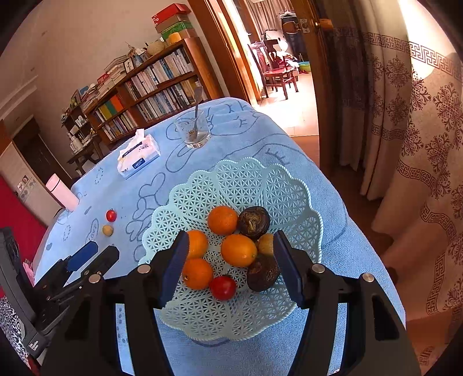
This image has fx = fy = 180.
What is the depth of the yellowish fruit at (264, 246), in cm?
18.9
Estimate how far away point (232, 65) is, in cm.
111.0
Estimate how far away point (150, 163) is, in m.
0.444
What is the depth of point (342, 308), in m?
0.115
